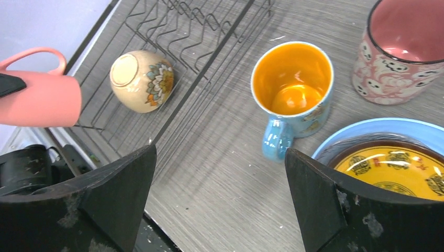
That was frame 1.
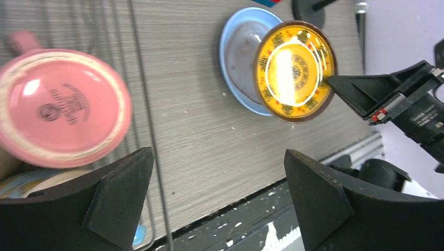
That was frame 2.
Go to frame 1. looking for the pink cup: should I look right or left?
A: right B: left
A
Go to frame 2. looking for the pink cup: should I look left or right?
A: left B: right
A
